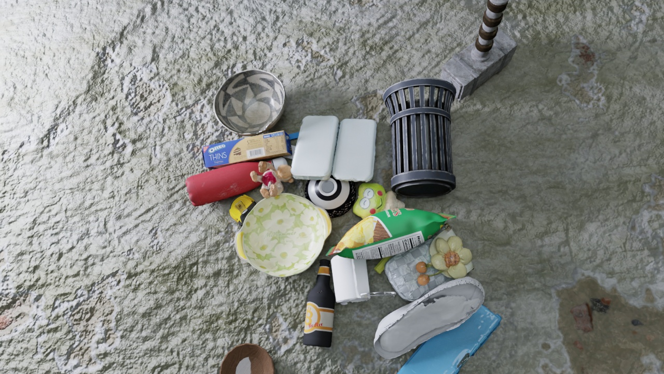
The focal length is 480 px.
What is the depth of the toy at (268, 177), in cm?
107.7
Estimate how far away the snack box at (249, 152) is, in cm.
114.3
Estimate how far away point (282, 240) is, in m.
1.044
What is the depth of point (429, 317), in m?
0.914
